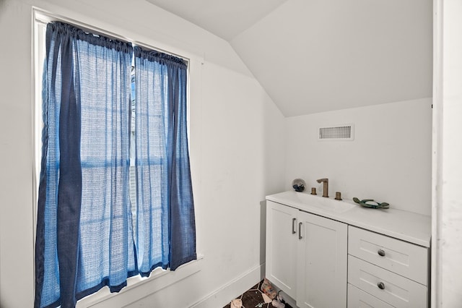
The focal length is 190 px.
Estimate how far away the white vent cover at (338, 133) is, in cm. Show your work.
Edges: (318, 132), (353, 132)
Physical span ≈ 36.6 cm
Span in the image = 353 - 318 = 35 px
Distance = focal length * physical span / span in the image = 190 * 36.6 / 35 = 198.7 cm
